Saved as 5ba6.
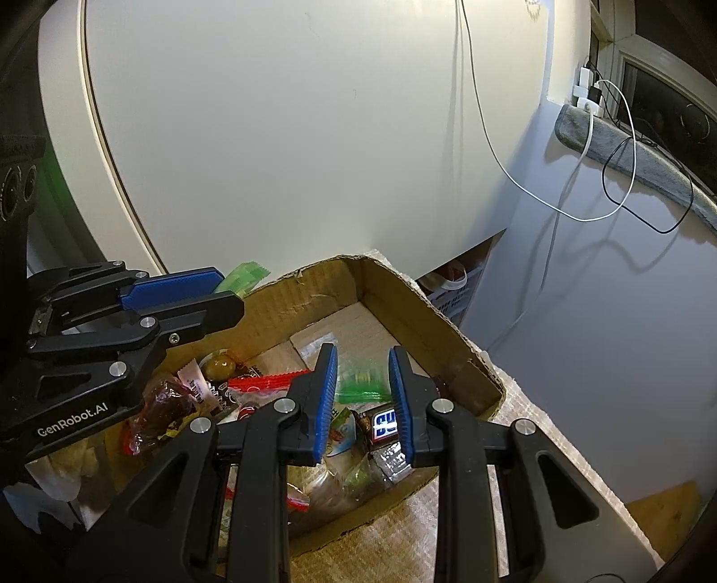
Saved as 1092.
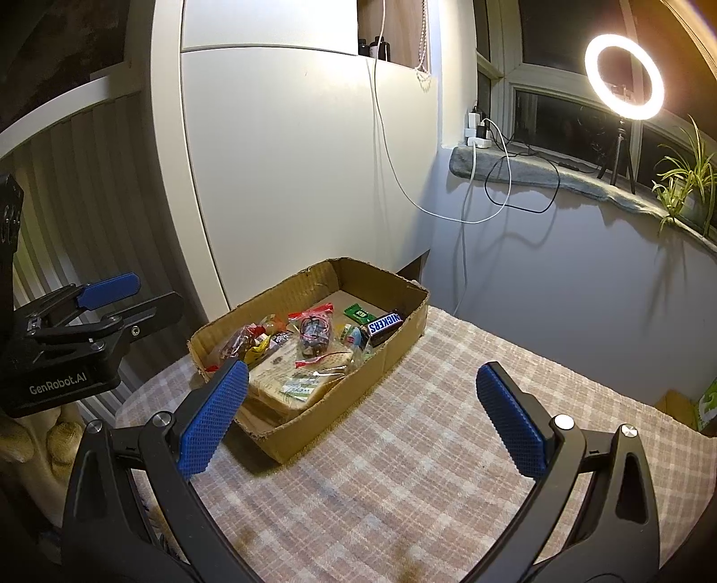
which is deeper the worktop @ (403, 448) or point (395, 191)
Point (395, 191)
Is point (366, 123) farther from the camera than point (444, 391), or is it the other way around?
Point (366, 123)
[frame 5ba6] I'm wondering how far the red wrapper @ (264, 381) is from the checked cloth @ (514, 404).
Approximately 19.7 cm
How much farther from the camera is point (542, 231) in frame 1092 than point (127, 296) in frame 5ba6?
48.4 cm
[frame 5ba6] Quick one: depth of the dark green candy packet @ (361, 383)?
Approximately 20.9 cm
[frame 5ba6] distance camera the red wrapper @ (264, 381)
Approximately 15.7 cm
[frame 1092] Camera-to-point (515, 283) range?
Approximately 69.8 cm
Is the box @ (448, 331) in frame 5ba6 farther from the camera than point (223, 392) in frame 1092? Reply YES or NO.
YES
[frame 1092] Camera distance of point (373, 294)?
Approximately 40.9 cm
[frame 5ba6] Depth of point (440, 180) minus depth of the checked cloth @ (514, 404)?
Approximately 15.9 cm
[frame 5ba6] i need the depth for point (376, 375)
Approximately 21.7 cm
